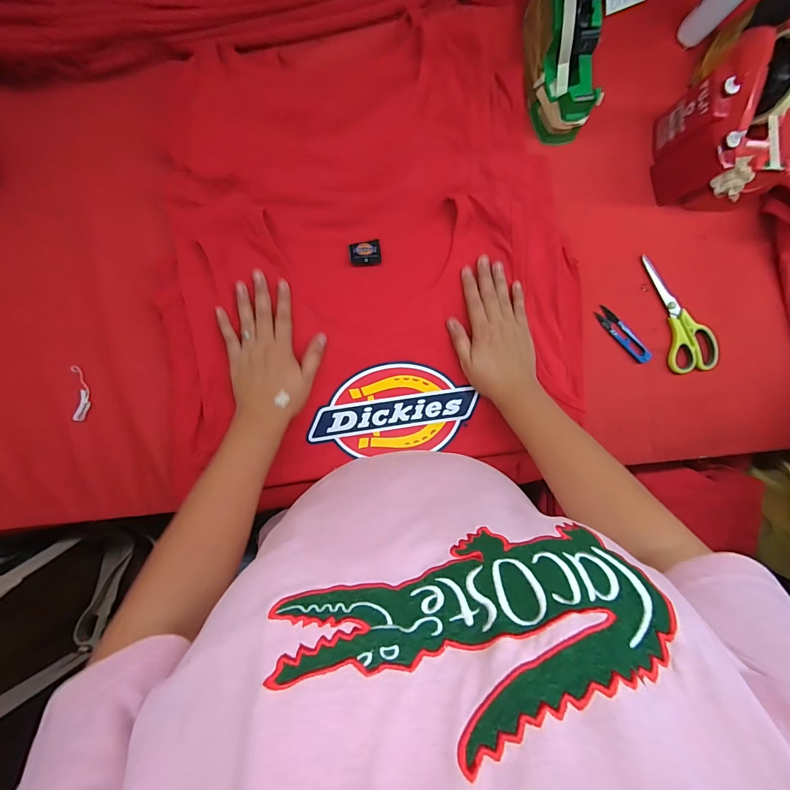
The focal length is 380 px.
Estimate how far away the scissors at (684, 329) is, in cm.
55.5
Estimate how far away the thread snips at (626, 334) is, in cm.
55.2
